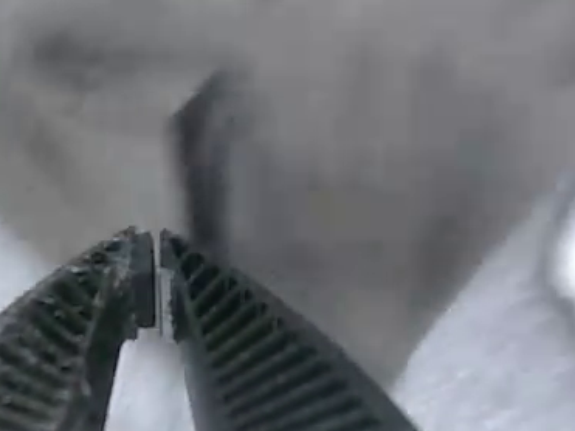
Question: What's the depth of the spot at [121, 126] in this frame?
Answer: Depth: 16.4 centimeters.

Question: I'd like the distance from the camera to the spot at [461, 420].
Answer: Roughly 20.4 centimeters from the viewpoint.

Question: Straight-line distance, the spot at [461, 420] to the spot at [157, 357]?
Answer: That's roughly 8.5 centimeters.

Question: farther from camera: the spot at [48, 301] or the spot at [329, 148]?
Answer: The spot at [329, 148], it's more distant.

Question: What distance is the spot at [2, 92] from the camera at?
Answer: I'd say 15.7 centimeters.

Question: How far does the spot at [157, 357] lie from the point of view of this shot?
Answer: It's about 18.5 centimeters away.

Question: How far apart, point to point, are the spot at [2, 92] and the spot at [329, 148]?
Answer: Around 7.9 centimeters.

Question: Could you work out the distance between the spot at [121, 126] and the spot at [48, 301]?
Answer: Roughly 6.7 centimeters.

